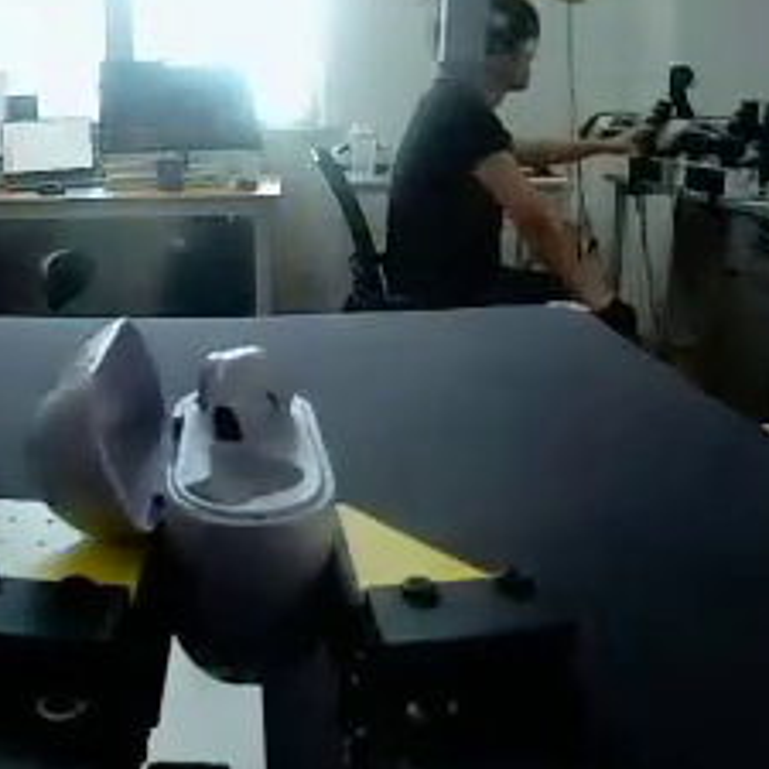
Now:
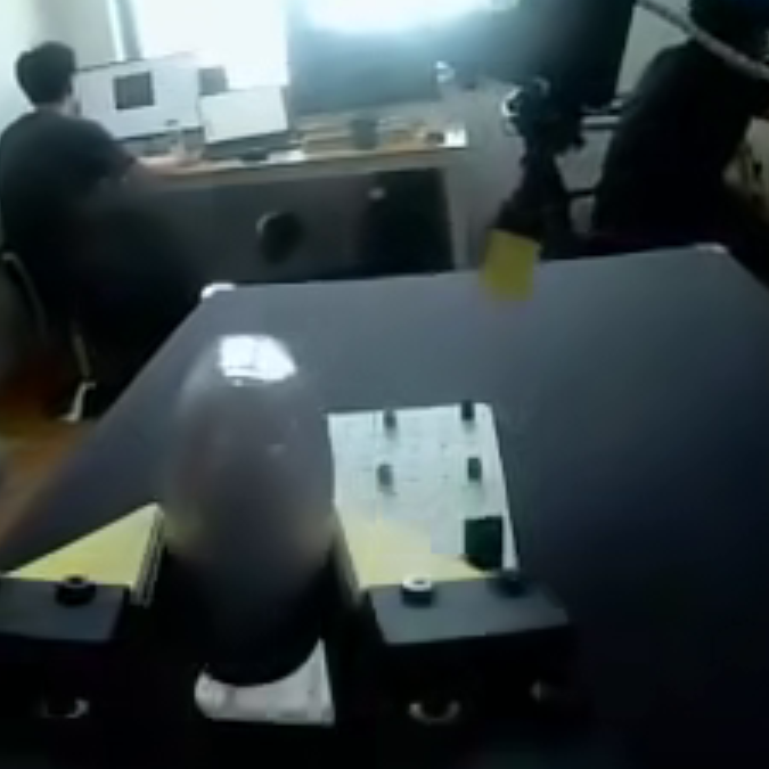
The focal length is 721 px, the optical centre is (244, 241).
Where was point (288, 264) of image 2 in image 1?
[72, 305]
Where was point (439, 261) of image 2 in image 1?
[244, 309]
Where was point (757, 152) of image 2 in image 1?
[595, 223]
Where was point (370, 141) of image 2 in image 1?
[177, 184]
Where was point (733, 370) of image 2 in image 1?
[629, 471]
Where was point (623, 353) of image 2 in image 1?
[465, 442]
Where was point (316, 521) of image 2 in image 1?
on the gripper
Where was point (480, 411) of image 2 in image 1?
hidden
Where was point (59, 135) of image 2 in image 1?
out of view
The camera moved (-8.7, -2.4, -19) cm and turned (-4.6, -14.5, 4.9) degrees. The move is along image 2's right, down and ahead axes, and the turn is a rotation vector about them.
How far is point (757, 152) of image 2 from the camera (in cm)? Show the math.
Match in image 1: (595, 223)
Lens distortion: too large to triangulate
Depth by eye ≈ 238.7 cm
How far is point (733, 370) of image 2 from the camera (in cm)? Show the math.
Match in image 1: (629, 471)
Lens distortion: too large to triangulate
Depth by eye ≈ 49.2 cm
